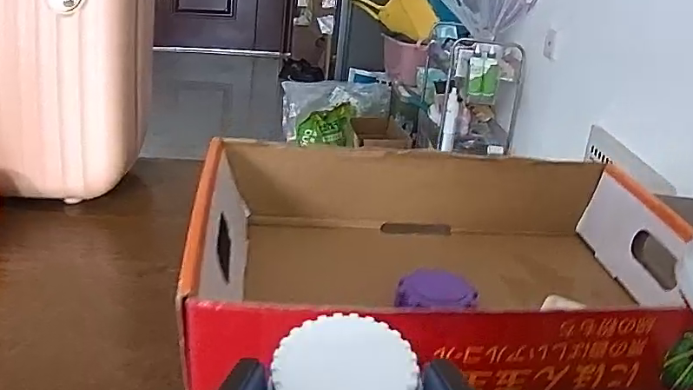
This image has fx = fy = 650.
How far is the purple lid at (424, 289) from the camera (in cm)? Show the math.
Actual size ≈ 5.3 cm
Opposite edges: (396, 288), (477, 291)
Apparent size = √((477 − 396)² + (291 − 288)²) = 81 px
Distance = focal length × actual size / apparent size = 650 × 5.3 / 81 = 42.5 cm
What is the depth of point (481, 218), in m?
0.53
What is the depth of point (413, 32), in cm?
256.7
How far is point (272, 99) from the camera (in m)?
3.70
